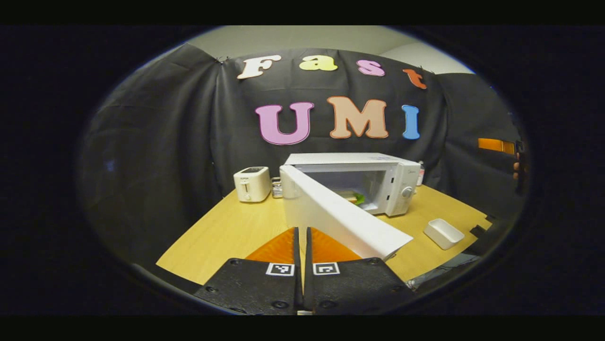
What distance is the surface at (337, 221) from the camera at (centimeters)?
Somewhere near 14.3 centimeters.
